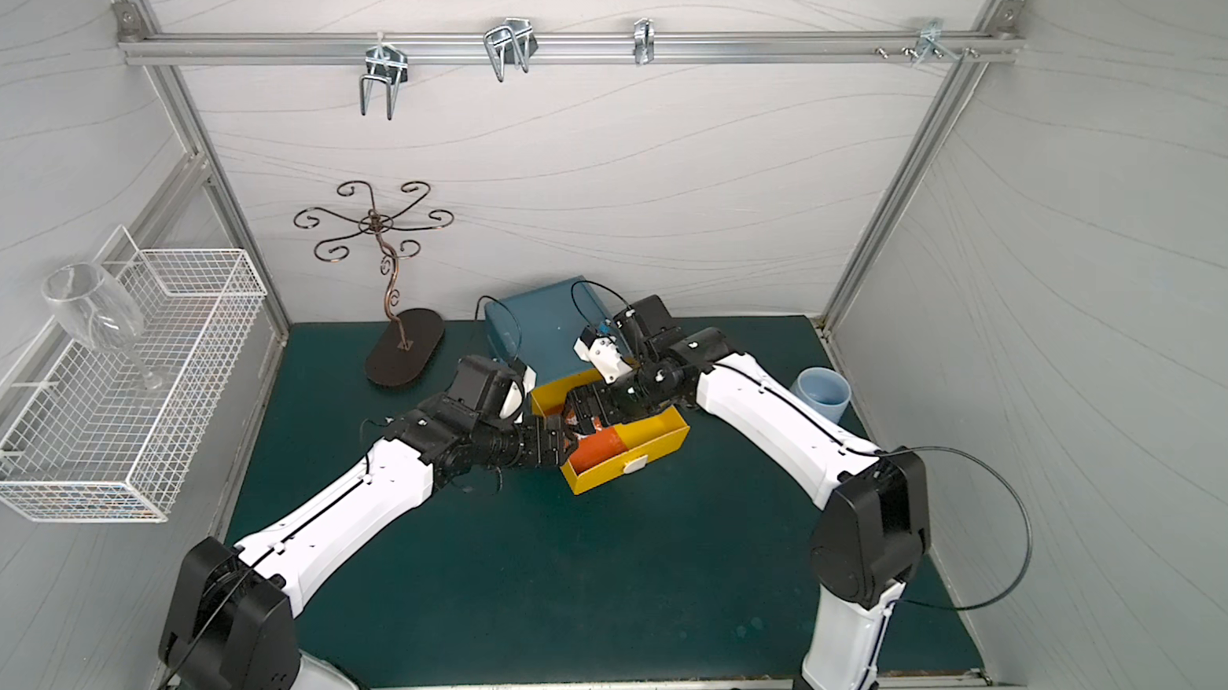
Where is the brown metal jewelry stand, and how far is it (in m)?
(408, 339), 1.170 m
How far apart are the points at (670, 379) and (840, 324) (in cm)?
80.2
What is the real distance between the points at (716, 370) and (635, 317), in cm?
13.3
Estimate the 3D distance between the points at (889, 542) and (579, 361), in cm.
44.4
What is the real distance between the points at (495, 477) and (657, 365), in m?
0.241
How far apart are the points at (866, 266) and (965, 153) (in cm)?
26.5
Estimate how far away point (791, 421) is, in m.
0.563
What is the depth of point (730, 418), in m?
0.606
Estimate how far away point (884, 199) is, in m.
1.041
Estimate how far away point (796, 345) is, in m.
1.209
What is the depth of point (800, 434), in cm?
54.9
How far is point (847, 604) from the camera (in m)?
0.529
